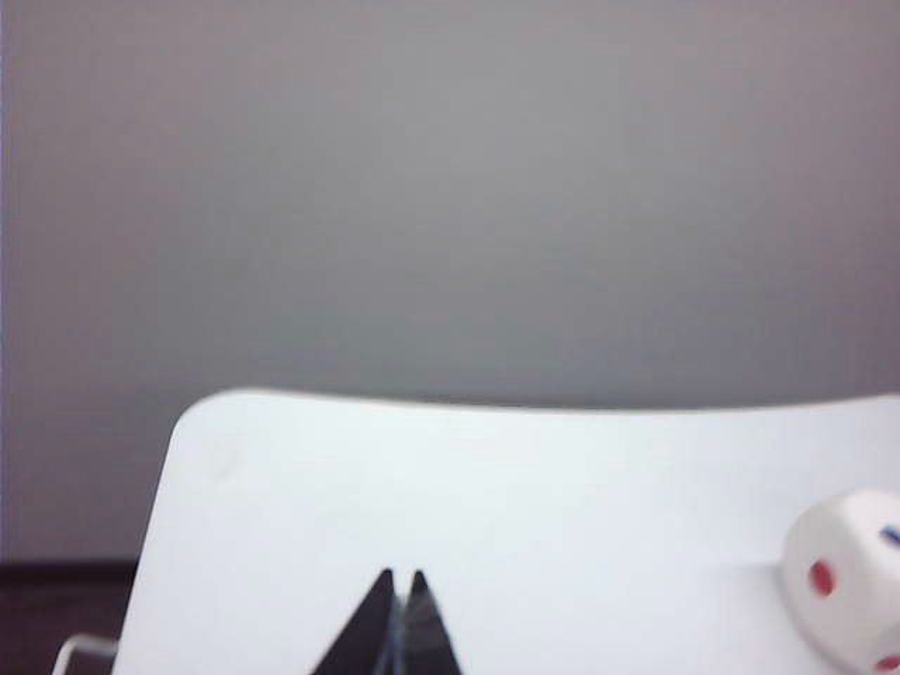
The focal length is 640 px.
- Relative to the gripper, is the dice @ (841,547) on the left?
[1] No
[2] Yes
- 1
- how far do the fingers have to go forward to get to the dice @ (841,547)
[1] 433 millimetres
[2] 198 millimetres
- 2
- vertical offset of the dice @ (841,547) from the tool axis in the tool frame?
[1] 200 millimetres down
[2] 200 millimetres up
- 1
